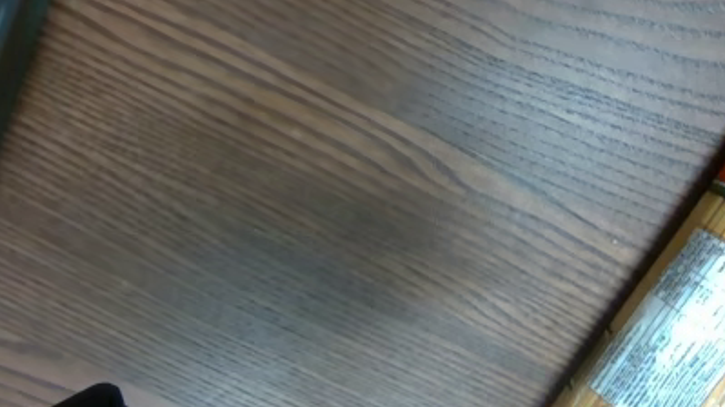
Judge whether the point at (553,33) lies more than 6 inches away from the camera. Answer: Yes
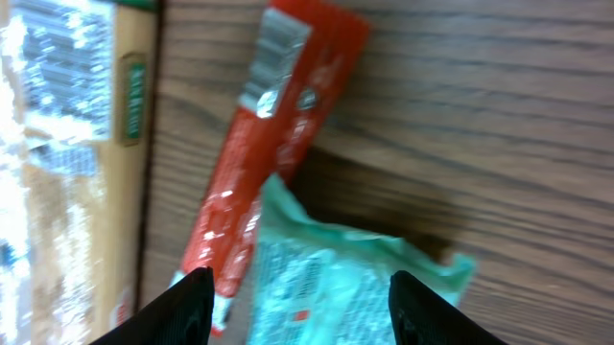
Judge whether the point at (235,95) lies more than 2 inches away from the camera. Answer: Yes
